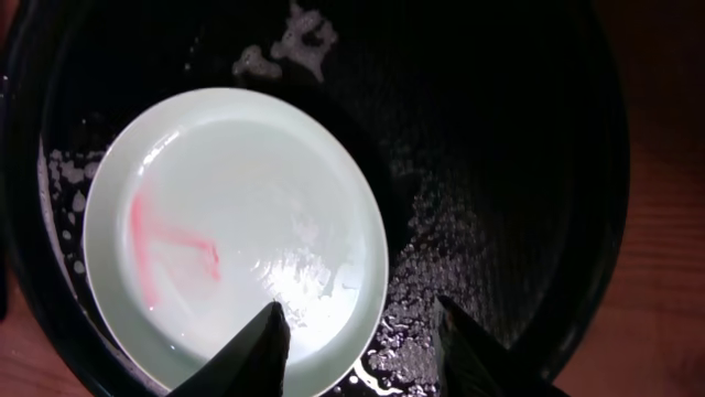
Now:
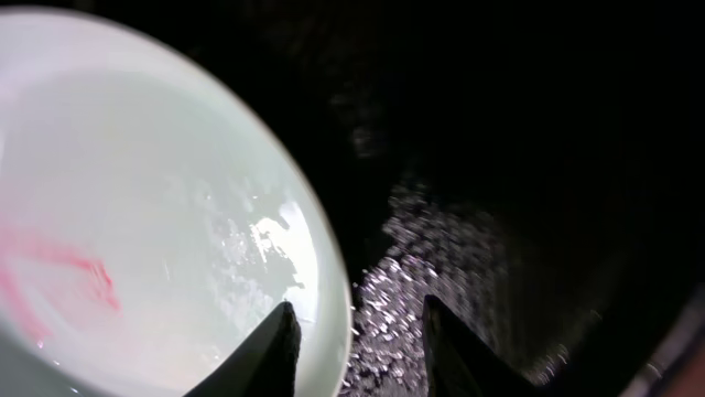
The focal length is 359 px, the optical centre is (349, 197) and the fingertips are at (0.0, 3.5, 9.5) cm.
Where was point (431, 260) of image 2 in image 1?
[438, 246]
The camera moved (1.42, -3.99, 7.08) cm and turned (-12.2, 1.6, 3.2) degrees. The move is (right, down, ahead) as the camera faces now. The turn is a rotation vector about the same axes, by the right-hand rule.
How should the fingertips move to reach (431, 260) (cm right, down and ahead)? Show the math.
In image 1: (438, 246)
Lens distortion: small
Corrected for the turn = (438, 246) rotated by (12.2, -1.6, -3.2) degrees = (427, 164)
Parallax in y = 164 − 260 = -96 px
Pixels from centre = 164 − 197 = -33 px
Depth = (focal length × move down − pixels from centre × move ahead) / parallax = (359 × (-3.99) − (-33) × 7.08) / (-96) = (-1432.41 − (-233.64)) / (-96) = -1198.77 / (-96) = 12.5 cm
Right of the camera = (x − centre x) × depth / focal length = (431 − 349) × 12.5 / 359 = 2.9 cm
Down from the camera = (y − centre y) × depth / focal length = (260 − 197) × 12.5 / 359 = 2.2 cm
From the fingertips = (right, down, depth) − fingertips = (2.9, 2.2, 12.5) − (0.0, 3.5, 9.5) = (2.9, -1.3, 3.0) cm
Is that point where the fingertips would close? no
